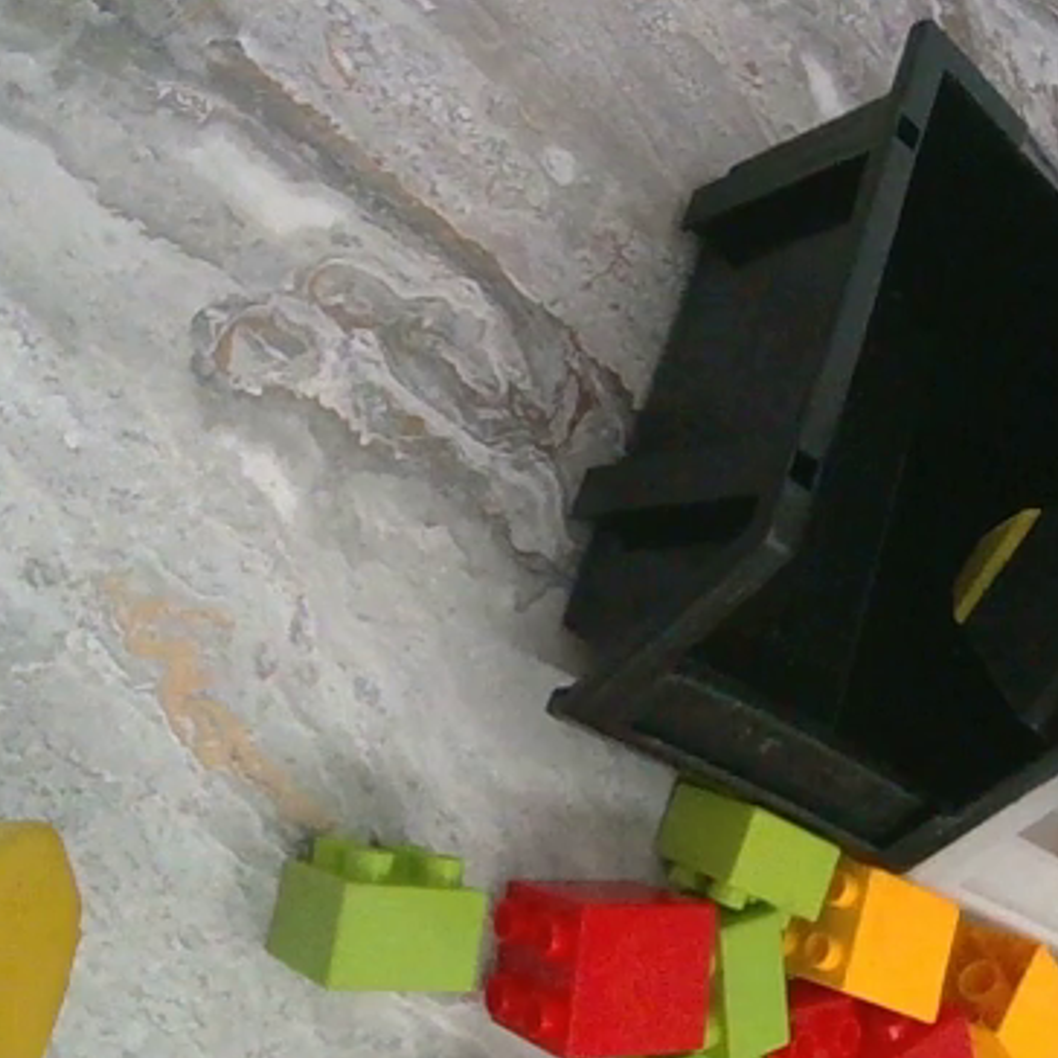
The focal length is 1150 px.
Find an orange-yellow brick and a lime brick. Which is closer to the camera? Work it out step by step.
Orange-yellow brick: at (879, 943), depth: about 29.4 cm
Lime brick: at (367, 919), depth: about 21.5 cm
Comparison: 21.5 < 29.4
Closer: lime brick
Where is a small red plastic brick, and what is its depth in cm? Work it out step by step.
Position in the image: (600, 978)
Endpoints: (496, 969), (711, 974)
Apparent size = sqrt((711 - 496)^2 + (974 - 969)^2) = 215 px
Real size: about 4.9 cm
Depth = focal length * real size / apparent size = 1150 * 4.9 / 215 = 26.2 cm
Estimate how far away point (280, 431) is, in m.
0.248
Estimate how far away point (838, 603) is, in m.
0.332
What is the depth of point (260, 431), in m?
0.245
